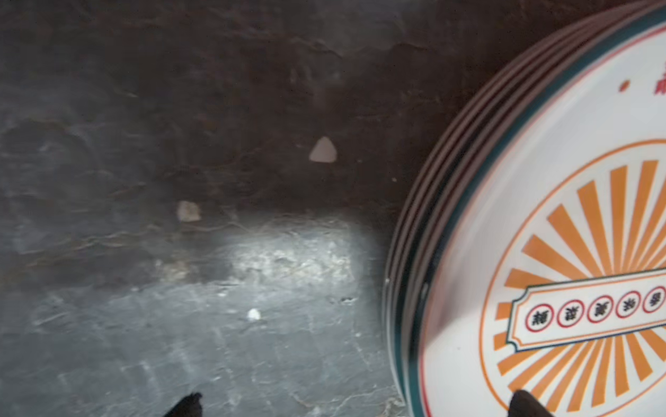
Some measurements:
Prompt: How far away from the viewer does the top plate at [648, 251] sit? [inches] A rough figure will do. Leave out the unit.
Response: 5

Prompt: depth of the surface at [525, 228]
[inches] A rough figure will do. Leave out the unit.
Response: 4

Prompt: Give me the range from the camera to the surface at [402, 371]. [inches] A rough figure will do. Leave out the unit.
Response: 4

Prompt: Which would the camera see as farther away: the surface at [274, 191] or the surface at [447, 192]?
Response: surface at [274, 191]

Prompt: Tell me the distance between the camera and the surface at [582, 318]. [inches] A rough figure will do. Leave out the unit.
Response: 5

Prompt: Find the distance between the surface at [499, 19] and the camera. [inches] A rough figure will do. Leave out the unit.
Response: 5

